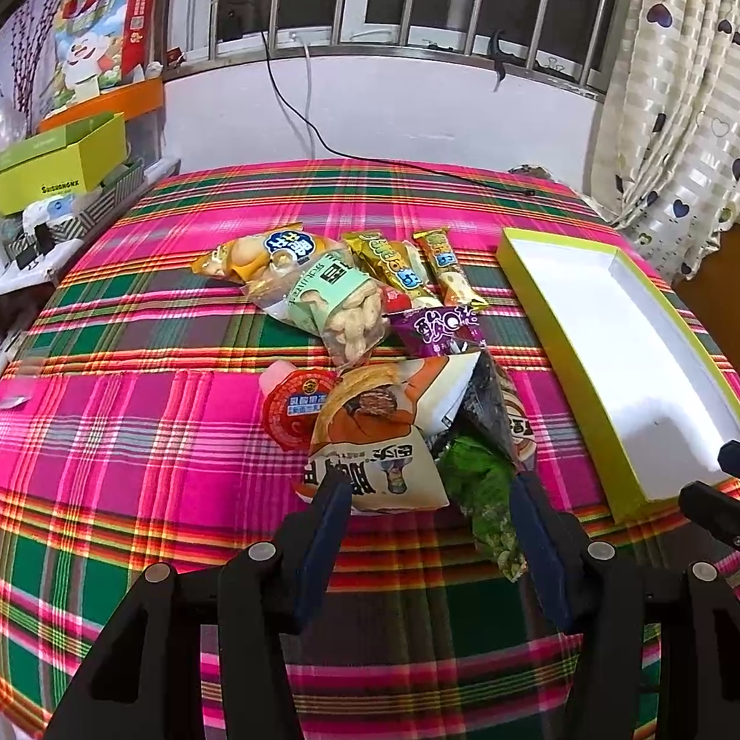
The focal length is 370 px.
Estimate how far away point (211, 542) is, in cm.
15.3
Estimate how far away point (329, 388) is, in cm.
18.2
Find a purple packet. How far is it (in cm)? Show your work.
Position in the image: (429, 330)
Endpoints: (399, 335), (479, 326)
Apparent size = sqrt((479 - 399)^2 + (335 - 326)^2) = 81 px
Physical size: about 4.8 cm
Depth = focal length * physical size / apparent size = 370 * 4.8 / 81 = 21.9 cm
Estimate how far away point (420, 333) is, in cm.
21.2
